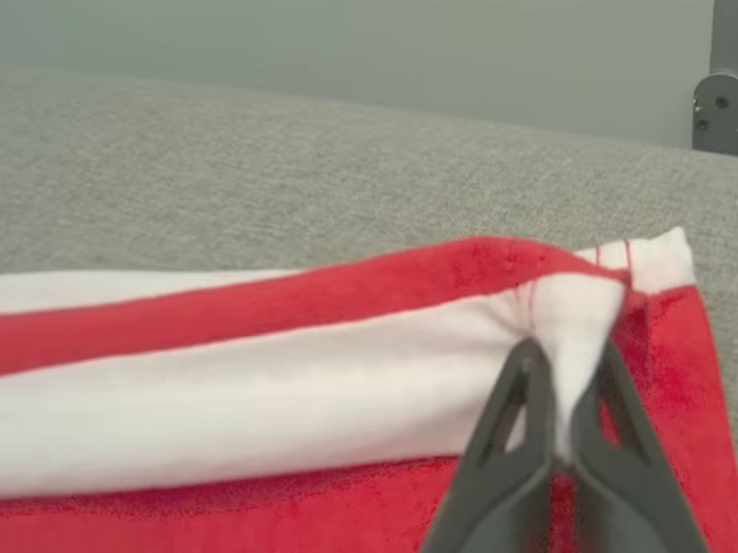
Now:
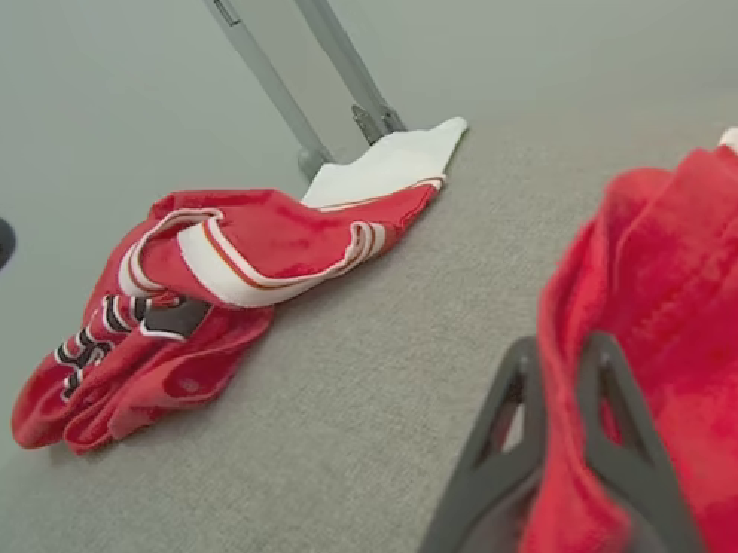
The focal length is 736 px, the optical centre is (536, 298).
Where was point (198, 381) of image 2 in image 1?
out of view
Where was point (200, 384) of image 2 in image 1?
out of view
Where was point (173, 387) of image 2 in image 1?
out of view
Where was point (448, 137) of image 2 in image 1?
out of view
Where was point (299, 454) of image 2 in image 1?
out of view
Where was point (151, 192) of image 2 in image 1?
out of view
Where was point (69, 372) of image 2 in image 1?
out of view
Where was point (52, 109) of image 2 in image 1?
out of view
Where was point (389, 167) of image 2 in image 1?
out of view
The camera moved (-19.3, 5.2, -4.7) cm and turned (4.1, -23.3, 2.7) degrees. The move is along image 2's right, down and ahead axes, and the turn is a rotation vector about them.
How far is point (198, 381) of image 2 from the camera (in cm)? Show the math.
Match in image 1: out of view, so can't triangulate
Estimated depth ≈ 33.4 cm
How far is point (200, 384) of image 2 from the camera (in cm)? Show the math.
Match in image 1: out of view, so can't triangulate
Estimated depth ≈ 33.4 cm
